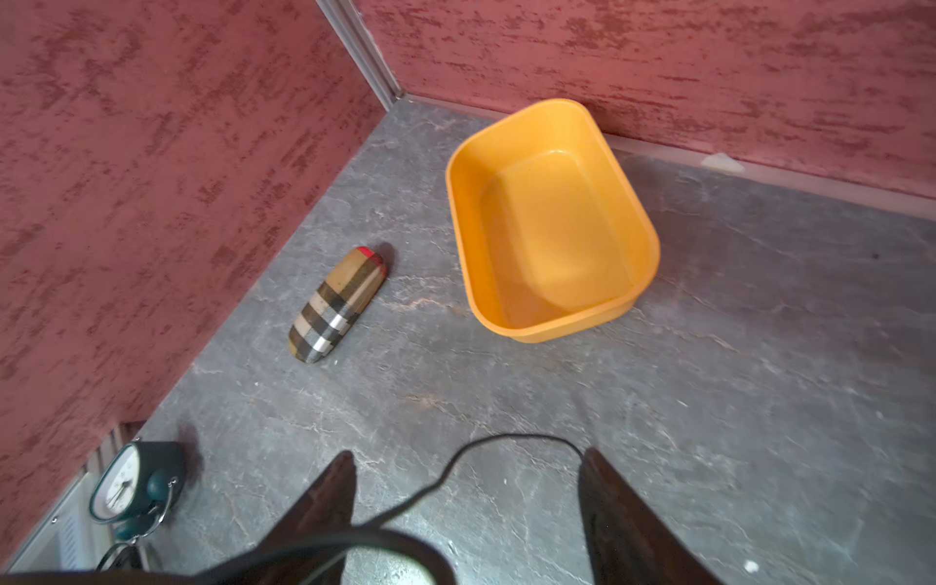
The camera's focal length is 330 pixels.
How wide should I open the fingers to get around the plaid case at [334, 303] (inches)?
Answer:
2.5 inches
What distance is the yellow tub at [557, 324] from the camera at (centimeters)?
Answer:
26.4 centimeters
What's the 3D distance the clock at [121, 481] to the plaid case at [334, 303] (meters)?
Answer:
0.339 meters
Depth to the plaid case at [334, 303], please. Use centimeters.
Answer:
41.6 centimeters
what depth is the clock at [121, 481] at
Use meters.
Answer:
0.412 meters
